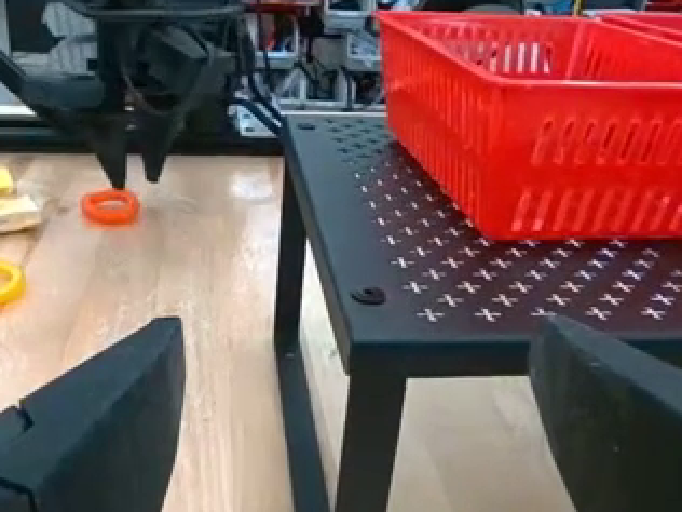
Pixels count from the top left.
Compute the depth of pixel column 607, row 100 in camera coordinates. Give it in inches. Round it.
8 in
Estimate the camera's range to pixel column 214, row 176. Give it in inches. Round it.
26 in
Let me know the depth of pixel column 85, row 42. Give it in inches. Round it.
20 in
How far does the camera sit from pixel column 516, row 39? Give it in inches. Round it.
14 in
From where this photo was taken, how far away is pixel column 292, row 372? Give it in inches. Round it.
16 in
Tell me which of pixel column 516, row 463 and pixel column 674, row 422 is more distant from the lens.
pixel column 516, row 463
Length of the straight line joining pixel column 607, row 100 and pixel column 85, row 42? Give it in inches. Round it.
16 in
